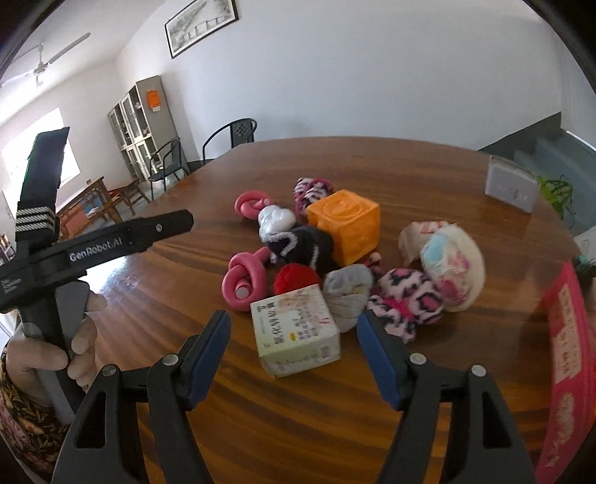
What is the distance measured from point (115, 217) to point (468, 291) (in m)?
3.173

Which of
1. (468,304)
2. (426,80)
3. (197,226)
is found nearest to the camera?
(468,304)

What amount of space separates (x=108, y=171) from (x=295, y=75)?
3.624m

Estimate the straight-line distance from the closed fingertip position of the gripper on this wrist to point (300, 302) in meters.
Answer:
0.026

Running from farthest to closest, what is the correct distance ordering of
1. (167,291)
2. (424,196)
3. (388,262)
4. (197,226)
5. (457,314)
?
1. (197,226)
2. (424,196)
3. (167,291)
4. (388,262)
5. (457,314)

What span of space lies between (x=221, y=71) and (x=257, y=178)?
2257 millimetres

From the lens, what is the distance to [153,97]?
2108 mm

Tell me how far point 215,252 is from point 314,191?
0.496 ft

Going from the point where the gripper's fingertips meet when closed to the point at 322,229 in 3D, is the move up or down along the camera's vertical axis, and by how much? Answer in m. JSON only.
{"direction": "up", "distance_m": 0.059}

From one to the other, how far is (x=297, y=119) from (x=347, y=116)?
47.2cm

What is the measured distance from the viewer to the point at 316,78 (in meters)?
1.465

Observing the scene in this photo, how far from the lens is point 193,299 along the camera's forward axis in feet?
0.765

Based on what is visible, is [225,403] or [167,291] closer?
[225,403]

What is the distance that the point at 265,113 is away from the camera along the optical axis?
1915 millimetres

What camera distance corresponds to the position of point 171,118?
2.505m

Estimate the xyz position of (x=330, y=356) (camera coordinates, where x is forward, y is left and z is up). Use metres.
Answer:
(0.147, -0.026, -0.072)

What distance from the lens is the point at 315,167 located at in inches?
18.11

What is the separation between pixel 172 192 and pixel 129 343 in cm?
46.6

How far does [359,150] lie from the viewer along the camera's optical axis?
50.7 cm

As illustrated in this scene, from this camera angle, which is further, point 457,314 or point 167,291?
point 167,291

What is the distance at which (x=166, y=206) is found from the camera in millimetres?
478

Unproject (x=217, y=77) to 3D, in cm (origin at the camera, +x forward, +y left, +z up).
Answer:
(181.0, 81.2, 188.9)

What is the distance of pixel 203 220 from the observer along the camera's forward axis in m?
0.374

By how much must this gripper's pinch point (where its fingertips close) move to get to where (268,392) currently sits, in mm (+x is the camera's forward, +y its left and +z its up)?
(17, 19, -65)

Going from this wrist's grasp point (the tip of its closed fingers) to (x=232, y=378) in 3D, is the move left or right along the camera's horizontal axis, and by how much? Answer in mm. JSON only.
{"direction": "left", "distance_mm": 49}

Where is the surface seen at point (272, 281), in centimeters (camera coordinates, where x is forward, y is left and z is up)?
(23.2, 2.1, -2.8)

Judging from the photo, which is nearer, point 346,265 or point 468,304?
point 468,304
